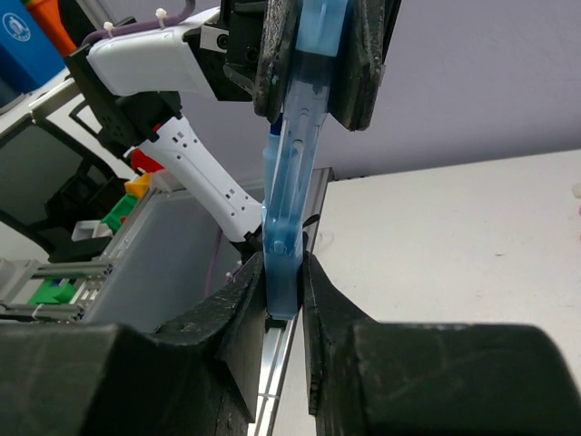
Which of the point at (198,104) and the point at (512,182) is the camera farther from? The point at (198,104)
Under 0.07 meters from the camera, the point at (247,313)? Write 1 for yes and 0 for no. 0
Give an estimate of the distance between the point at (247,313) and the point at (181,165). About 0.428 meters
